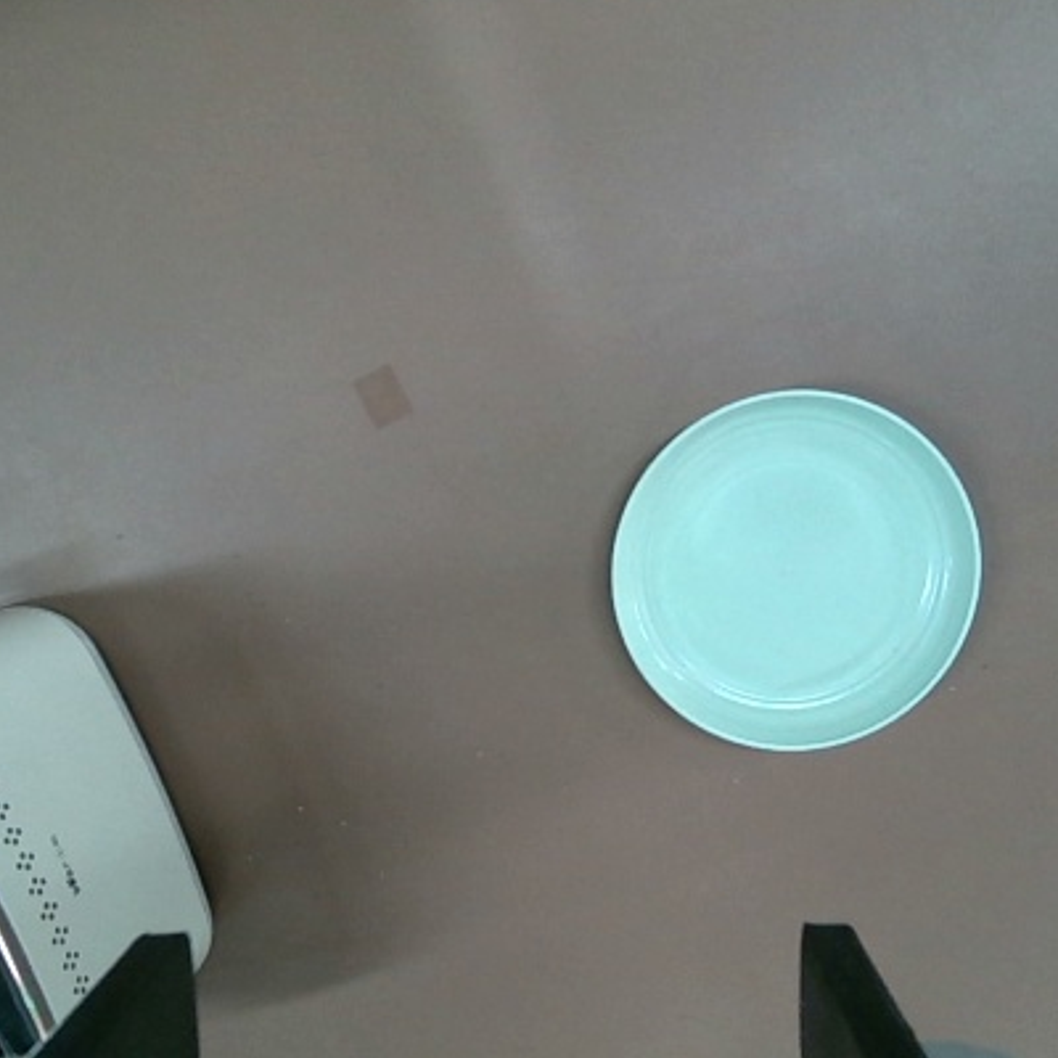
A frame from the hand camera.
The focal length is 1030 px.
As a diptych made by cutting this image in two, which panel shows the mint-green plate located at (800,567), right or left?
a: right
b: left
a
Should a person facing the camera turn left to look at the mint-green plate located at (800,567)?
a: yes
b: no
a
